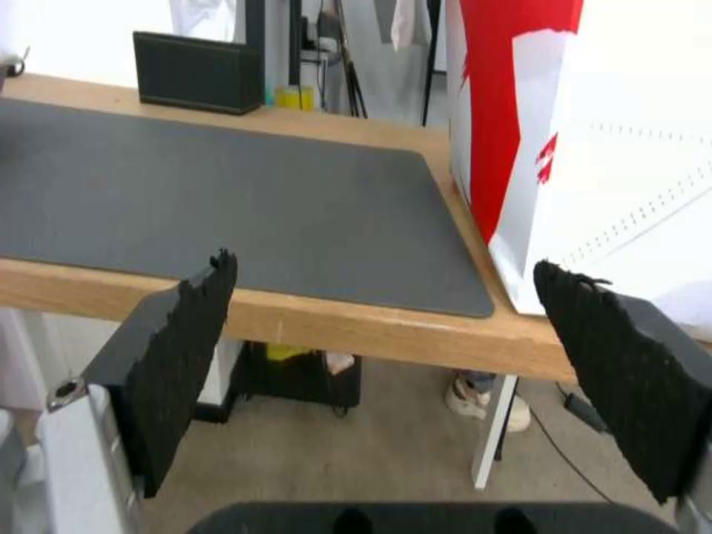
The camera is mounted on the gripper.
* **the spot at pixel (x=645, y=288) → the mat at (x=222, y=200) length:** 33 centimetres
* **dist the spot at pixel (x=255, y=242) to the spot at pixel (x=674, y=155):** 27 centimetres
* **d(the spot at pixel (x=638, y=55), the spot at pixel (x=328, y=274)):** 20 centimetres
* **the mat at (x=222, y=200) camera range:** 35 centimetres
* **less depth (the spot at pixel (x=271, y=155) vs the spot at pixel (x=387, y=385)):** the spot at pixel (x=271, y=155)
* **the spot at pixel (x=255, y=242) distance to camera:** 28 centimetres
